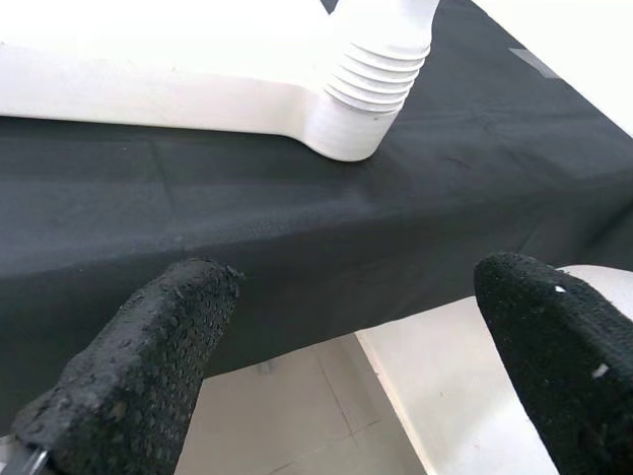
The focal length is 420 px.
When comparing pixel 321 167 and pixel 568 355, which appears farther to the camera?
pixel 321 167

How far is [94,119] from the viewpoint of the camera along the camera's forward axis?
21.3 cm

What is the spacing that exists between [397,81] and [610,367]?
182 mm

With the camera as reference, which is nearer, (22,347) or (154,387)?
(154,387)

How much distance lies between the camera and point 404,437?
840 millimetres

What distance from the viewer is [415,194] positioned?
0.838ft

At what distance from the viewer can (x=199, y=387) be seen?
82 mm

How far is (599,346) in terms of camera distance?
63 millimetres

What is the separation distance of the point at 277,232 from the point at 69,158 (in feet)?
0.342

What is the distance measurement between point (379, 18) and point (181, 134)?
119 mm

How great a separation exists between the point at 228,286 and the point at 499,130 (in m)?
0.317

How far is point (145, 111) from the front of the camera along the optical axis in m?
0.218

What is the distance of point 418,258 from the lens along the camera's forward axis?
0.273 metres

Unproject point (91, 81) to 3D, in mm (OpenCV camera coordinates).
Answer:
(-108, -75, 199)

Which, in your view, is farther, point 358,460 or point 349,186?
point 358,460

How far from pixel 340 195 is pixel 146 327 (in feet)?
0.583

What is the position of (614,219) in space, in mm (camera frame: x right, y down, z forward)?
(282, -17, 386)

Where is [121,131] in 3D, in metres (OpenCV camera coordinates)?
(-0.102, -0.055, 0.216)

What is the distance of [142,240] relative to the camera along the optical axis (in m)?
0.182

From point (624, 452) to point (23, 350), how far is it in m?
0.207

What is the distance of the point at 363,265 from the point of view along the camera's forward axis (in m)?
0.250

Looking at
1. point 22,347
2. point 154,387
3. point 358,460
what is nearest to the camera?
point 154,387

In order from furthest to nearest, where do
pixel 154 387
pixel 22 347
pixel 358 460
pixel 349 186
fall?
pixel 358 460
pixel 349 186
pixel 22 347
pixel 154 387
